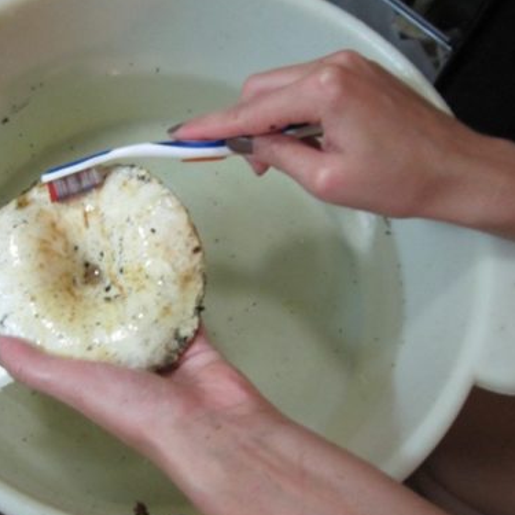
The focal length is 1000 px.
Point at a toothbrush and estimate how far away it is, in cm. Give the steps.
Position in the image: (166, 149)
Endpoints: (40, 181), (317, 127)
Size in pixels = √((317 - 40)² + (181 - 127)²) = 282 px
Real size ≈ 16.8 cm
Distance from the camera = focal length · real size / size in pixels = 1000 · 16.8 / 282 = 59.6 cm
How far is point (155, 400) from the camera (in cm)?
46.8
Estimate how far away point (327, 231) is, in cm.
68.8
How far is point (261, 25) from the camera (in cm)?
63.9
